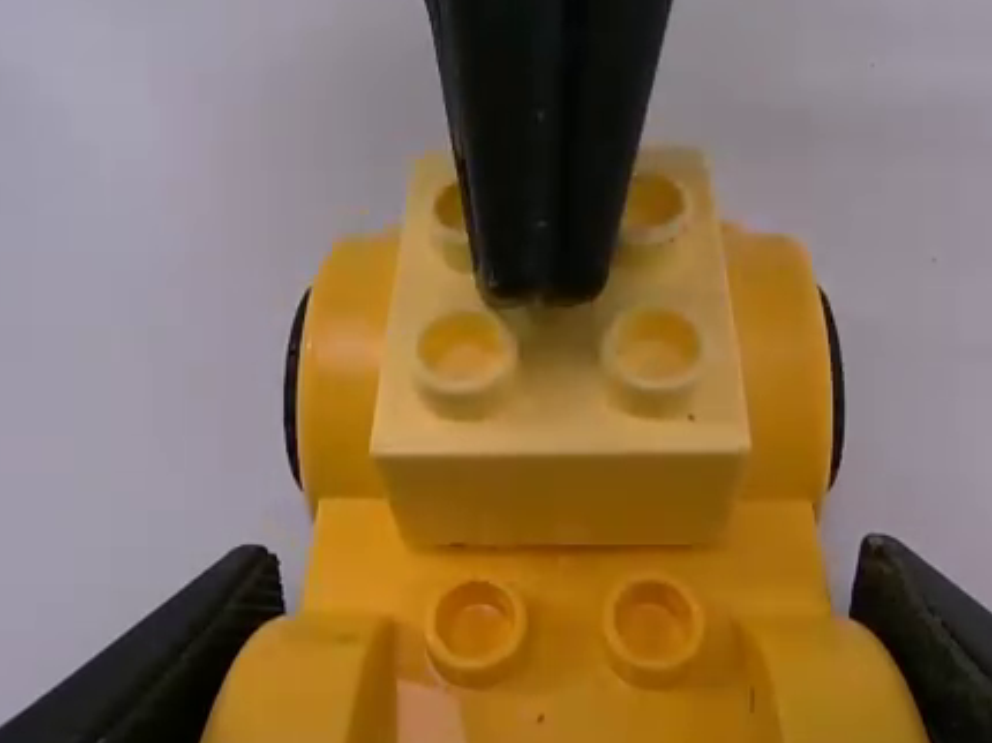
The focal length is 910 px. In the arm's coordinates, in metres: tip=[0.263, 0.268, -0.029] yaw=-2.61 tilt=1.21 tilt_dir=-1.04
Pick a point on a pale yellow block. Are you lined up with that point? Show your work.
Pale yellow block: pixel (559, 490)
Spot straight below the gripper: (563, 594)
Error right in the picture ≈ 0.000 m
Error up in the picture ≈ -0.001 m
Picture right, in the arm's axes = (cos(yaw), sin(yaw)) = (cos(-2.61), sin(-2.61)) = (-0.862, -0.507)
Picture up, in the arm's axes = (-sin(yaw), cos(yaw)) = (0.507, -0.862)
Move = error right × picture right + error up × picture up = 0.000 × (-0.862, -0.507) + (-0.001) × (0.507, -0.862) = (-0.001, 0.001) m
Goal = tip + move = (0.263, 0.268) + (-0.001, 0.001) = (0.262, 0.269) m
Length of the move = √((-0.001)² + 0.001²) = 0.001 m
Lined up (within 0.02 m)? 0.001 < 0.02, so yes
